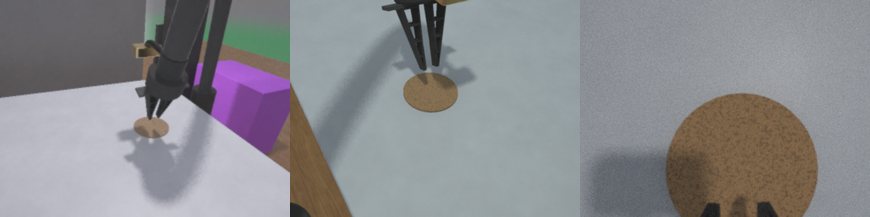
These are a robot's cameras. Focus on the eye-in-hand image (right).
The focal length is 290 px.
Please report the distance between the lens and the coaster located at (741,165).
Depth: 18.1 cm.
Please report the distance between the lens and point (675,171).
Depth: 18.0 cm.
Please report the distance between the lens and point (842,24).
Depth: 19.1 cm.
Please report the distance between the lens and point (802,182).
Depth: 18.1 cm.
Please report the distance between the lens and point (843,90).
Depth: 18.8 cm.
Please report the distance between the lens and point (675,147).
Depth: 18.1 cm.
